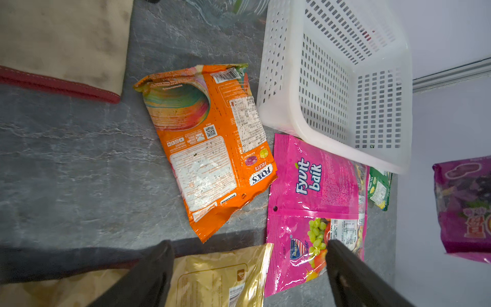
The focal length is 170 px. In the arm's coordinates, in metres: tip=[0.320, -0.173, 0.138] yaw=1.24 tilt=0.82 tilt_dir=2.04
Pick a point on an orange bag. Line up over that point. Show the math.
Orange bag: at (198, 100)
Where the gripper would land: (186, 210)
Error right in the image ~ 0.004 m
Error up in the image ~ 0.106 m
Image right, in the arm's axes = (cos(yaw), sin(yaw)) = (cos(1.24), sin(1.24)) = (0.325, 0.946)
Image up, in the arm's axes = (-sin(yaw), cos(yaw)) = (-0.946, 0.325)
Move = error right * image right + error up * image up = 0.004 * (0.325, 0.946) + 0.106 * (-0.946, 0.325) = (-0.099, 0.038) m
Goal = tip + move = (0.320, -0.173) + (-0.099, 0.038) = (0.221, -0.135) m
Distance to move = sqrt((-0.099)**2 + 0.038**2) = 0.106 m
Lined up to begin with (within 0.02 m)? 0.106 >= 0.02, so no
